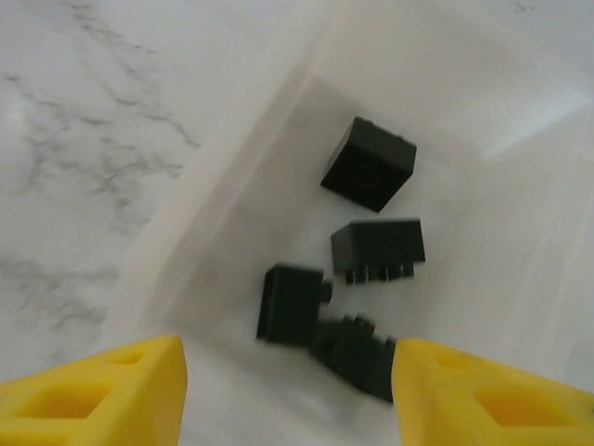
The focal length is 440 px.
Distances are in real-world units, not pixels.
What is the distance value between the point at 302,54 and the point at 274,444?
134mm

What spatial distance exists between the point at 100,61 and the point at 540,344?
0.22 metres

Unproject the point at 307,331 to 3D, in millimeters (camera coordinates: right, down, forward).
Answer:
(4, 42, 168)

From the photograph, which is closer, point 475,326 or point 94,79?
point 475,326

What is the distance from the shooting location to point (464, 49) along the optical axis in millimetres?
173

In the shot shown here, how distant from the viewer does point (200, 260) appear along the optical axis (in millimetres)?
195

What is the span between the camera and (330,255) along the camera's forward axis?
21.0 centimetres

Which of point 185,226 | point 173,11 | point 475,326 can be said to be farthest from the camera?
point 173,11

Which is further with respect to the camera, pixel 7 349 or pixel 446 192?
pixel 446 192

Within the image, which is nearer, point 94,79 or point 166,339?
point 166,339

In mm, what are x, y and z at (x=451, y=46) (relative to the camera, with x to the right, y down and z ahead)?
(61, -69, 174)

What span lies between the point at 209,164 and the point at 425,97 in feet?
0.39

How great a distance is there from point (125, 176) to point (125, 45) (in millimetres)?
68

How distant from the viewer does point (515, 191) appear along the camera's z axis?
179 mm

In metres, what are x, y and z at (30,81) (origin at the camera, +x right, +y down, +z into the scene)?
(-0.124, -0.066, 0.199)

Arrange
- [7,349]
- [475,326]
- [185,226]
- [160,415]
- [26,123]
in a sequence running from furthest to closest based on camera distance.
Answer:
[26,123] → [7,349] → [475,326] → [185,226] → [160,415]

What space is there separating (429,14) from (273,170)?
0.308 feet

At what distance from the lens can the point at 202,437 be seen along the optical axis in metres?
0.18

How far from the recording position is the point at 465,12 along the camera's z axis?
0.535ft

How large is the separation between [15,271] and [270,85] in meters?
0.13

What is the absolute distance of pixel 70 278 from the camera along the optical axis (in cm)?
18.5

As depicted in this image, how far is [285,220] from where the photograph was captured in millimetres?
209

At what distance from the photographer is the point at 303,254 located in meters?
0.21
